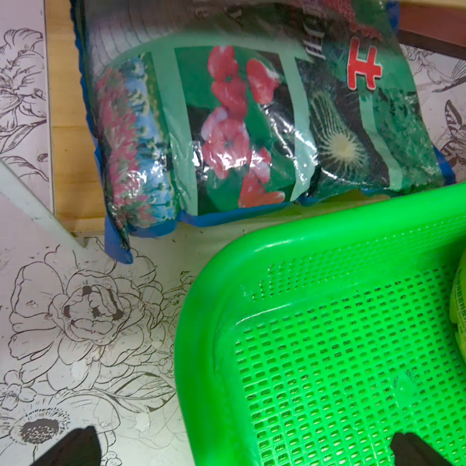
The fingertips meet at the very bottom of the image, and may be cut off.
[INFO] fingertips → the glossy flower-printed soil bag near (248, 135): 14.2 cm
